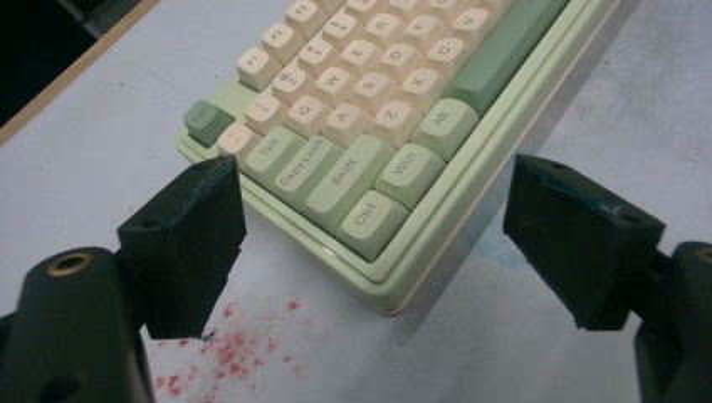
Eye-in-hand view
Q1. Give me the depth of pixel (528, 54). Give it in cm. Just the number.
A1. 14.8

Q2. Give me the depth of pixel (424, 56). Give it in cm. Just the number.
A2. 16.1

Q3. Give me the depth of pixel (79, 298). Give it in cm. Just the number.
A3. 6.1

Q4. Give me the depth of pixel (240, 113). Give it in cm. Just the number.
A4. 18.0

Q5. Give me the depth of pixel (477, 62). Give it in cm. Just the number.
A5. 14.5

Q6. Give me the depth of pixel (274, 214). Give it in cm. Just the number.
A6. 14.9

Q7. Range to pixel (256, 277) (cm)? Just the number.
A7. 16.5

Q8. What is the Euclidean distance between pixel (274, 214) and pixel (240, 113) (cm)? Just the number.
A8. 6.3

